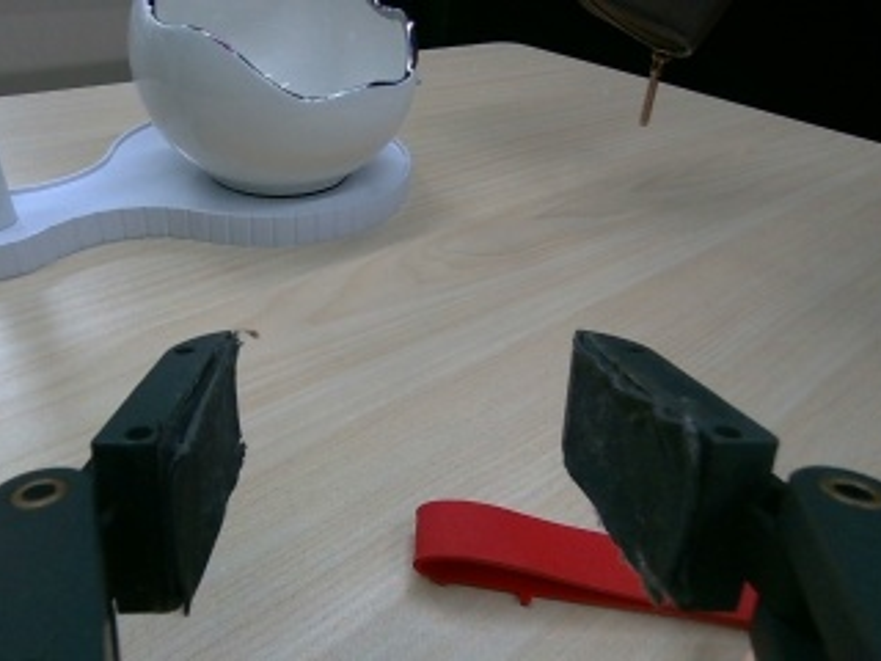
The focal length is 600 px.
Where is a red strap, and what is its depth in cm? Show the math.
Location: (485, 546)
Endpoints: (575, 603), (592, 533)
Apparent size = sqrt((592 - 575)^2 + (603 - 533)^2) = 72 px
Physical size ≈ 1.8 cm
Distance = focal length * physical size / apparent size = 600 * 1.8 / 72 = 15.0 cm
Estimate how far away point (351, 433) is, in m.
0.189
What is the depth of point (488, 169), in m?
0.378
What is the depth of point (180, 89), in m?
0.244
